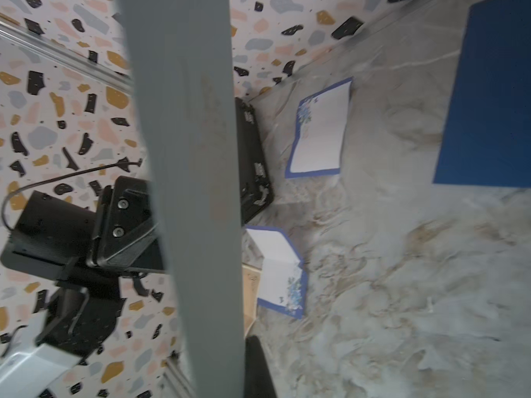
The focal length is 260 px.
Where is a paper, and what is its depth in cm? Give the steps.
Pixel: (324, 108)
Opposite edges: (312, 175), (324, 89)
Apparent size = √((324 − 312)² + (175 − 89)²) = 87 px
True size ≈ 16.2 cm
Distance from the camera = focal length × true size / apparent size = 260 × 16.2 / 87 = 48.4 cm
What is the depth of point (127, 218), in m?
0.198
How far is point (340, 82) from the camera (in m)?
0.477
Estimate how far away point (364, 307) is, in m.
0.356
